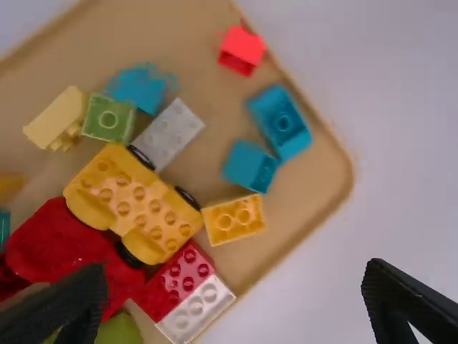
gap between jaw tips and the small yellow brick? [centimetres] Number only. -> 13.6
